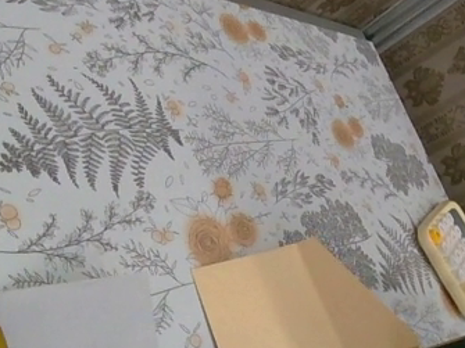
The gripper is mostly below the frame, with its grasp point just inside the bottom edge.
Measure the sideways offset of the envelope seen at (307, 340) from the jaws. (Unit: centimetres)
Looks like 2.9 centimetres to the right.

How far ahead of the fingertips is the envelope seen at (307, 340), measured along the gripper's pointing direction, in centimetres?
Approximately 24.4 centimetres.

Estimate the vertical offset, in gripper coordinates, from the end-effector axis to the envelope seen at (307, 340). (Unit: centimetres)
You'd move 24.9 centimetres down.

